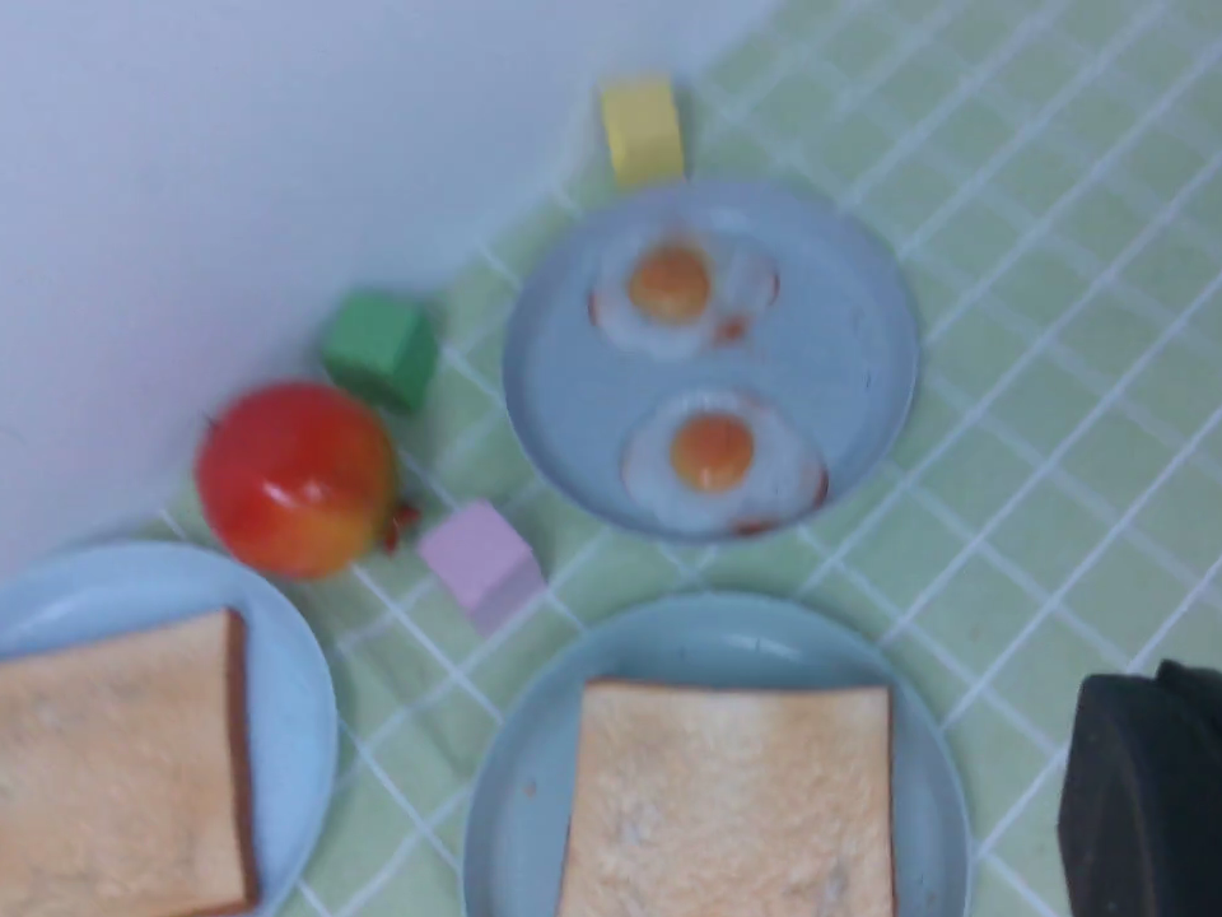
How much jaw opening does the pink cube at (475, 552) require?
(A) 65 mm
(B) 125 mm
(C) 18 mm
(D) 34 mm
D
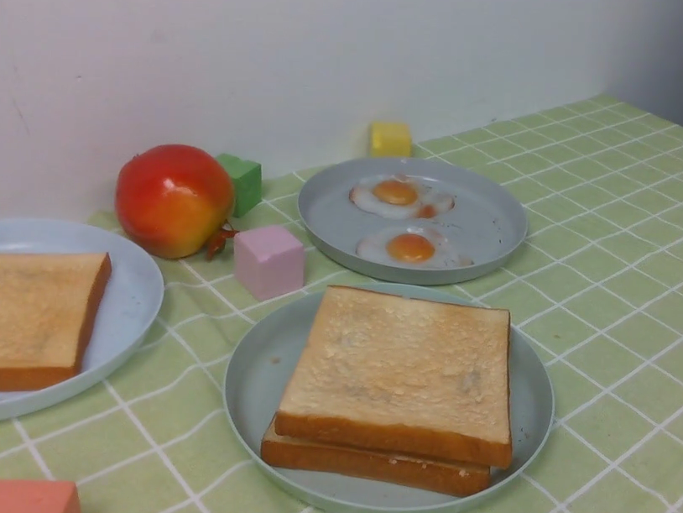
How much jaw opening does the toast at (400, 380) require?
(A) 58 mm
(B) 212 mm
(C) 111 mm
C
